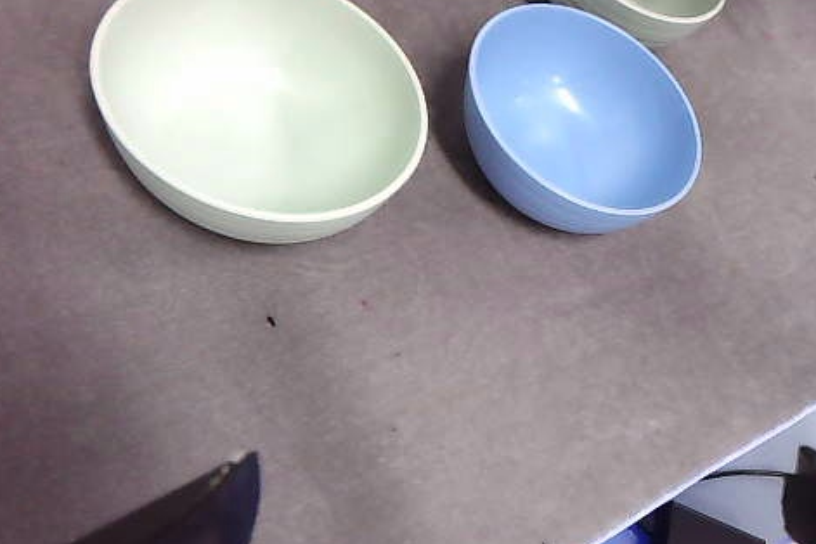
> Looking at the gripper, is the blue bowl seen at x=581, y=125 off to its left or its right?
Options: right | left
right
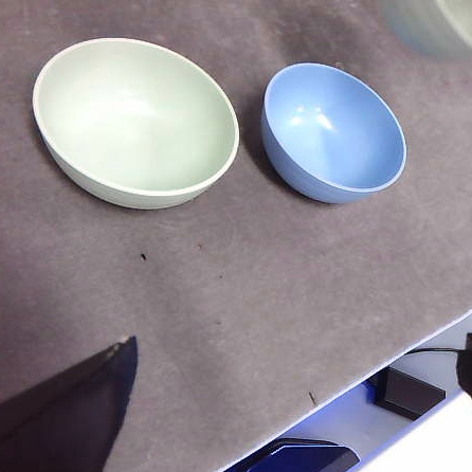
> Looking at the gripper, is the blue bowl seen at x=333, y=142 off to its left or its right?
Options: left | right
right
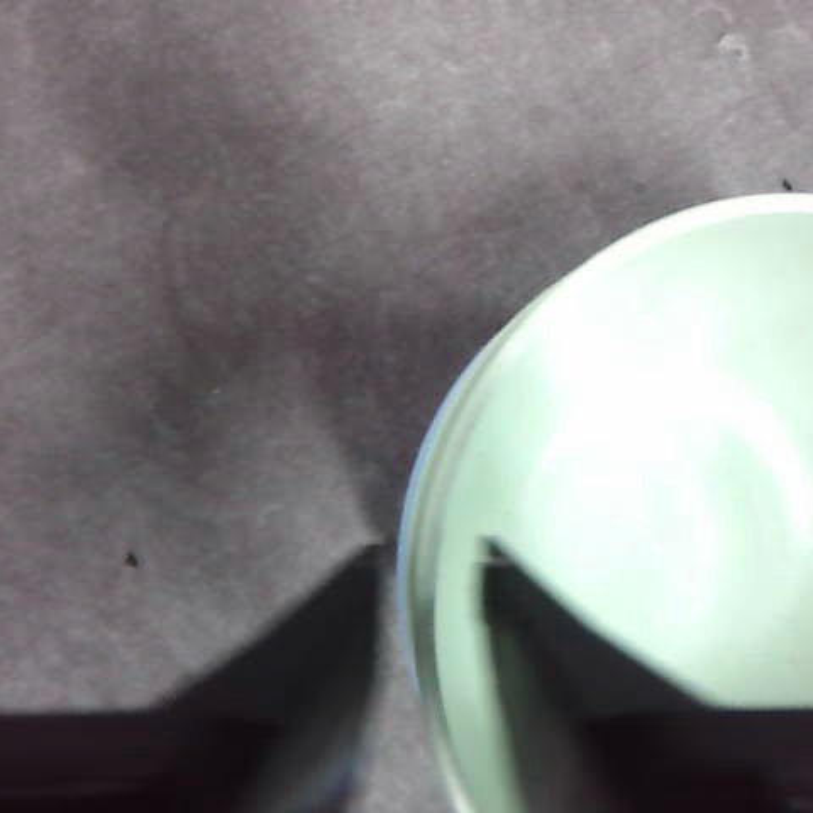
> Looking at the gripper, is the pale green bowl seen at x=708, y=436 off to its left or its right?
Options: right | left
right
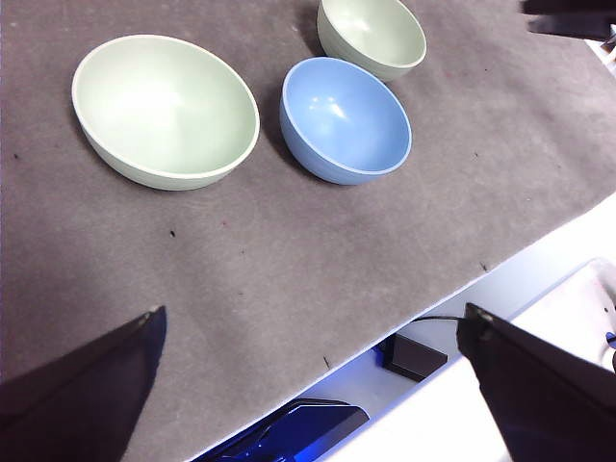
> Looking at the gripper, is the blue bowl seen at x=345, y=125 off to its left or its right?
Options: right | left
right
